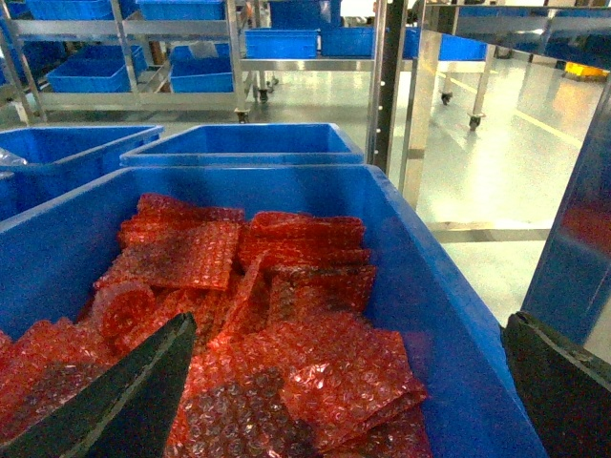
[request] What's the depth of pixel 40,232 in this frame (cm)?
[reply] about 33.9 cm
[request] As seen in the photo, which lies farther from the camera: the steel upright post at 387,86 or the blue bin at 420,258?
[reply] the steel upright post
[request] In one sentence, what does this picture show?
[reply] A large blue bin filled with crumpled red material sits between two dark gripper fingers, with metal racks of more blue bins behind it.
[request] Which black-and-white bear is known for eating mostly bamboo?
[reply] The giant panda is known for eating mostly bamboo.
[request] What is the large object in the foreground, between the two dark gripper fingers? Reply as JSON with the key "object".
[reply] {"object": "blue bin"}
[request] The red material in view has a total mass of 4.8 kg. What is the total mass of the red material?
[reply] The red material has a total mass of 4.8 kg.
